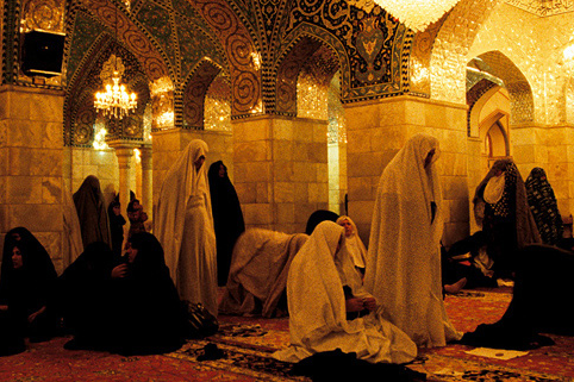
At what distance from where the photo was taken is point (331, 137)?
42.3 ft

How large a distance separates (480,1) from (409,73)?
3.97 ft

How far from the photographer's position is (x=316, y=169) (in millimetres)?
8686

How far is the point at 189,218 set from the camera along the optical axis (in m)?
4.91

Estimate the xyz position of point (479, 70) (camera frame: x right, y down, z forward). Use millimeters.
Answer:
(3159, -1983, 10977)

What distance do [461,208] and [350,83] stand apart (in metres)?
1.87

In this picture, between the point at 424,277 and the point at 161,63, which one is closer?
the point at 424,277

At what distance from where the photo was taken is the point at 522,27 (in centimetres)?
995

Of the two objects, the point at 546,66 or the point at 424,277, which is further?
the point at 546,66

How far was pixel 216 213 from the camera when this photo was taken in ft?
18.2

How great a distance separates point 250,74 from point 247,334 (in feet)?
14.8

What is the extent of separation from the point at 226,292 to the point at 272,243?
601 millimetres

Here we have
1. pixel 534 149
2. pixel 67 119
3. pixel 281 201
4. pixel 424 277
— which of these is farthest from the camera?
pixel 67 119

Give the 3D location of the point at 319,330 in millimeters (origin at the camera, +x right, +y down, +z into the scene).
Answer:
(169, 725, 3518)

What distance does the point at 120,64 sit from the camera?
416 inches

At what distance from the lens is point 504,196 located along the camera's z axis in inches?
287

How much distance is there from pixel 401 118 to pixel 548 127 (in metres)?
4.22

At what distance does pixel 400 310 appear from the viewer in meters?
3.83

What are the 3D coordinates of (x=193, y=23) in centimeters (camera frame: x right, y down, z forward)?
(-128, -230, 896)

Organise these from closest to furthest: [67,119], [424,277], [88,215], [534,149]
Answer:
[424,277]
[88,215]
[534,149]
[67,119]

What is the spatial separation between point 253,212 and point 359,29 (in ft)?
8.57

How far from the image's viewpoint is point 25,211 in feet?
19.9

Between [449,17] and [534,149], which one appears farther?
[534,149]
